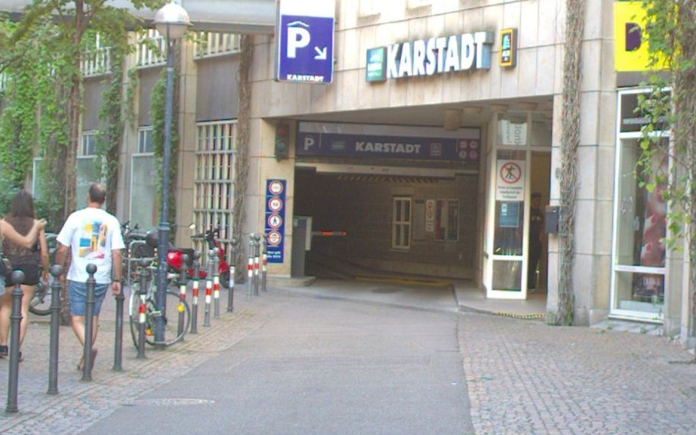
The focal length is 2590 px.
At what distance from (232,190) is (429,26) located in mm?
12644

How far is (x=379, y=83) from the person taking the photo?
45.0 meters

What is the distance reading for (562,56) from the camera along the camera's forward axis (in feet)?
123

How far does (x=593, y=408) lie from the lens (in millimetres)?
19813

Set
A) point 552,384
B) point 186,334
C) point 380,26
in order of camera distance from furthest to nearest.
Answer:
1. point 380,26
2. point 186,334
3. point 552,384

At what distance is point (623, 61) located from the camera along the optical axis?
35589mm

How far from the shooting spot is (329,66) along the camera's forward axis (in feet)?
150

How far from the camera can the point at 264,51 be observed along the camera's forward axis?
5074 cm

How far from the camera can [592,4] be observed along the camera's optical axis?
36.3 metres

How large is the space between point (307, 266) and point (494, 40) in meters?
11.7

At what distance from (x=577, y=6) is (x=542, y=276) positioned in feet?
21.9

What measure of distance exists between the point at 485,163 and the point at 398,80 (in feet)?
22.7

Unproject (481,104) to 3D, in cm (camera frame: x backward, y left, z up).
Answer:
(-4243, -220, 184)

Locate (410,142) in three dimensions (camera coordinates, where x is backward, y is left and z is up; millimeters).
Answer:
(-50344, -1214, 1448)

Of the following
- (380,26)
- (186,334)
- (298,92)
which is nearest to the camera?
(186,334)

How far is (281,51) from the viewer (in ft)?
166

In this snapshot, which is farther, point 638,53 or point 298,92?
point 298,92

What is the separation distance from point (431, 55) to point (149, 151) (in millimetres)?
18806

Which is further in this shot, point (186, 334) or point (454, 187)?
point (454, 187)

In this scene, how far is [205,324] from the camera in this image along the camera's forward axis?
31.7 m

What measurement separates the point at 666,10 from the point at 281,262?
53.6 feet

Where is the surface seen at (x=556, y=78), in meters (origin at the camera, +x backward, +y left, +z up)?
(-37.63, -3.04, 2.00)
